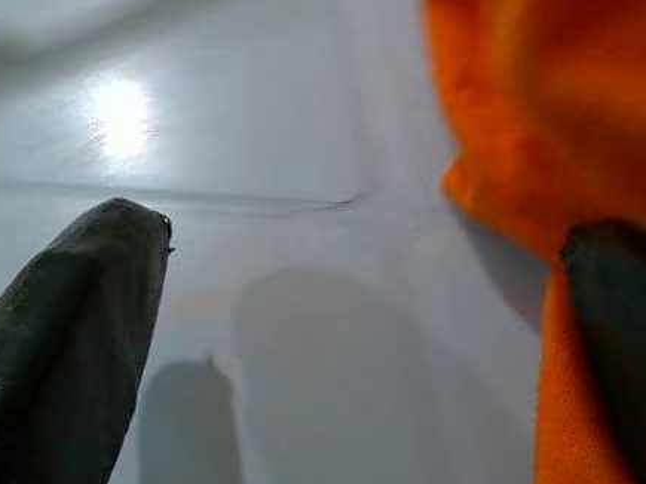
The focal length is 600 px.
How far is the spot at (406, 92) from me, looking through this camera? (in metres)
Its depth is about 0.161 m.
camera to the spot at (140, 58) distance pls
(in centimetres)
16.3 cm from the camera.
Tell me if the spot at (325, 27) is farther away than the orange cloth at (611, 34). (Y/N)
Y.
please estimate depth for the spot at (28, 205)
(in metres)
Its depth is about 0.137 m.
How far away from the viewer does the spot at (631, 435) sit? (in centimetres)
7.7 cm, roughly.
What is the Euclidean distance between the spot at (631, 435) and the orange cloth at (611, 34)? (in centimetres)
About 4.9 cm apart.
